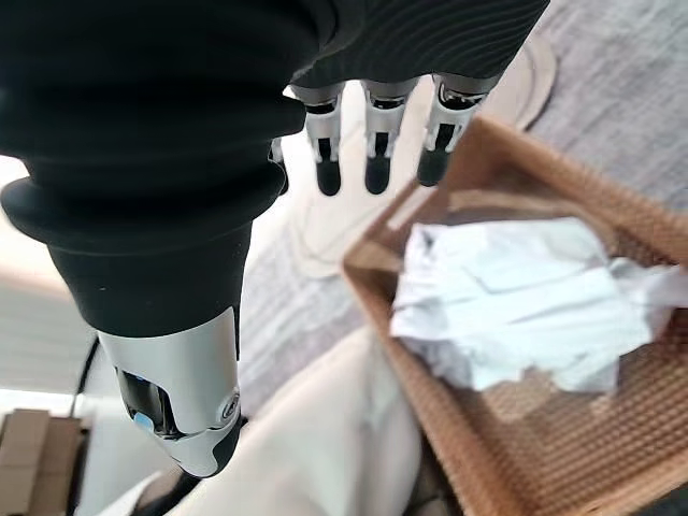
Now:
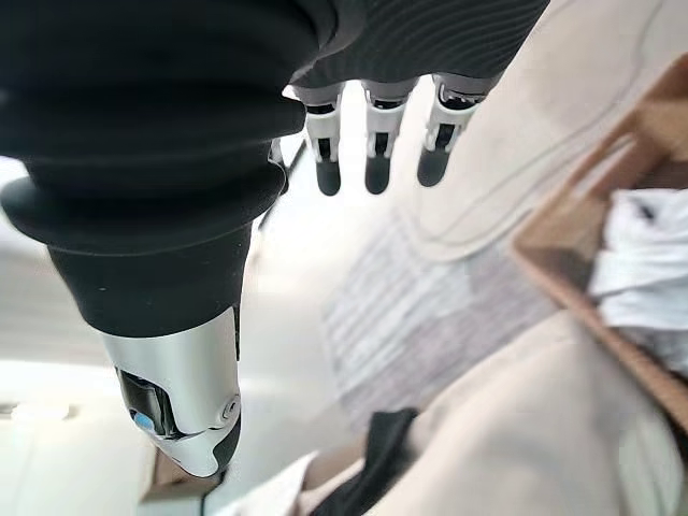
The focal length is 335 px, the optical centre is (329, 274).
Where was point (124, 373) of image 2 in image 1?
on the gripper
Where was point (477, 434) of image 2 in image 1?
[267, 431]
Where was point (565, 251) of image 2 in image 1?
[388, 273]
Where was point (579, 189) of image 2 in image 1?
[395, 221]
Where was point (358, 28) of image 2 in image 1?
on the gripper
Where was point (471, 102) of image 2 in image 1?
on the gripper
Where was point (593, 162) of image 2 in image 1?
[401, 199]
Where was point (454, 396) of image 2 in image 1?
[274, 399]
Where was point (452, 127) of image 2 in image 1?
on the gripper
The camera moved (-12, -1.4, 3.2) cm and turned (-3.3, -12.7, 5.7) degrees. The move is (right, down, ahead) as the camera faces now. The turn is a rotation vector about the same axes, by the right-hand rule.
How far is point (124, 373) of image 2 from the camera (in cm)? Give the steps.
Same point in image 1: it moves with the camera, so can't triangulate
Depth ≈ 7.3 cm
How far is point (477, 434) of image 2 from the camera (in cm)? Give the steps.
Same point in image 1: (267, 431)
Lens distortion: small
Corrected for the turn = (267, 431) rotated by (3.3, 12.7, -5.7) degrees = (357, 408)
Shift in x = 357 - 477 = -120 px
Pixels from centre = 357 - 329 = 28 px
Depth = (focal length × move right - pixels from centre × move ahead) / shift = (335 × (-12) - 28 × 3.2) / (-120) = (-4020 - 89.6) / (-120) = -4109.6 / (-120) = 34.2 cm
